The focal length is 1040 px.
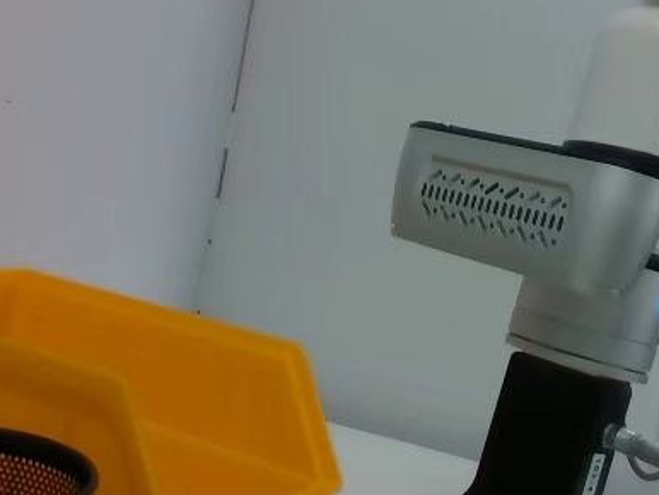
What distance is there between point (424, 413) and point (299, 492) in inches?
15.02

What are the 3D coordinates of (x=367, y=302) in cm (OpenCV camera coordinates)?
(3.2, 4.6, 86.1)

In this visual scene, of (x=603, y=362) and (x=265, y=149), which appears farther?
(x=265, y=149)

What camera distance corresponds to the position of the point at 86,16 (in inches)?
25.63

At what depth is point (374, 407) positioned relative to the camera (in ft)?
2.822

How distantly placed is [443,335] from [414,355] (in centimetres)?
3.0

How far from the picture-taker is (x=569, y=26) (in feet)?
2.644

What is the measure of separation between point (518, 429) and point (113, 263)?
0.428m

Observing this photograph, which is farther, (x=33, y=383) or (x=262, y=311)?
(x=262, y=311)

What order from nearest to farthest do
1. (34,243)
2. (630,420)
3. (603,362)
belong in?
(603,362)
(34,243)
(630,420)

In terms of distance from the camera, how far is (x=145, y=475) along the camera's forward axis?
38.2cm

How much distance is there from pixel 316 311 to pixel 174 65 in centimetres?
23.5

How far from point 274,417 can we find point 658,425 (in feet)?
1.347

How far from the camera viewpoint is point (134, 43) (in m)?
0.715

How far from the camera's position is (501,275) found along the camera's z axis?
0.826m

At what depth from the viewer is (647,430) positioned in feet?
2.610

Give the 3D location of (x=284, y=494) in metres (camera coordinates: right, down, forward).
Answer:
(-0.022, 0.119, 0.497)

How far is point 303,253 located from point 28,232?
0.956ft

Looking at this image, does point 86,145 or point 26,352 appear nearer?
point 26,352

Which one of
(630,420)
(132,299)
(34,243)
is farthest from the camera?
(630,420)

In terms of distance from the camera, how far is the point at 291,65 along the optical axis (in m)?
0.883

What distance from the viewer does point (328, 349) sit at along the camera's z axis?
2.862ft

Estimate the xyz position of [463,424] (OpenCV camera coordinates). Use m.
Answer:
(0.109, 0.144, 0.837)
